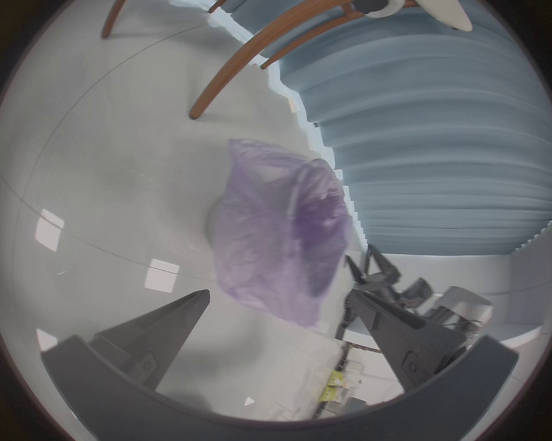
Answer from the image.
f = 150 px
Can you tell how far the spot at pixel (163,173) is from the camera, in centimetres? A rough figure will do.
The spot at pixel (163,173) sits 24 centimetres from the camera.
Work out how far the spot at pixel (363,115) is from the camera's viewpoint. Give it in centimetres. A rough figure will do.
The distance between the lens and the spot at pixel (363,115) is 54 centimetres.
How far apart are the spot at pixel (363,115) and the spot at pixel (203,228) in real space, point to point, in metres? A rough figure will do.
distance from the spot at pixel (363,115) to the spot at pixel (203,228) is roughly 0.80 metres
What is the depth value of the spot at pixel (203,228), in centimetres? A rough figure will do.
The depth of the spot at pixel (203,228) is 31 centimetres.
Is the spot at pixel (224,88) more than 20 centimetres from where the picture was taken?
yes
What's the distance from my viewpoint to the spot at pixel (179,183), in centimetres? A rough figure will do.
The z-distance from the camera to the spot at pixel (179,183) is 27 centimetres.
